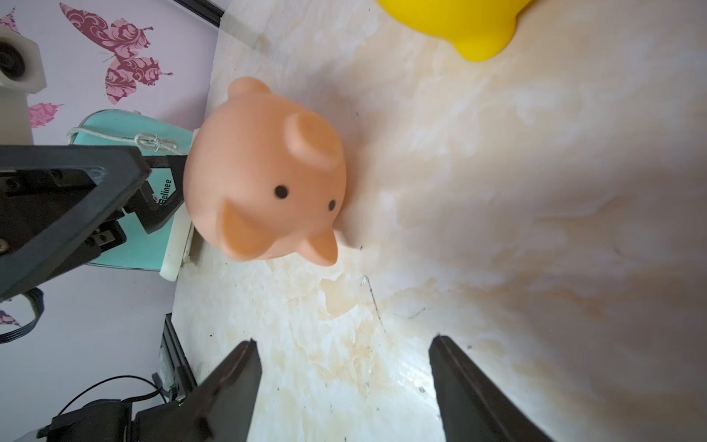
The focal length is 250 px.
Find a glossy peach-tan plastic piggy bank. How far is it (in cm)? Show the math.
Position in the image: (266, 168)
Endpoints: (255, 259), (274, 95)
Size in pixels = sqrt((274 - 255)^2 + (259 - 95)^2) = 165 px
Physical size: about 9.0 cm
Depth = focal length * physical size / size in pixels = 250 * 9.0 / 165 = 13.6 cm
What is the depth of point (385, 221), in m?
0.169
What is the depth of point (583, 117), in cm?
10.3
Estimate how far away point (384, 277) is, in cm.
16.4
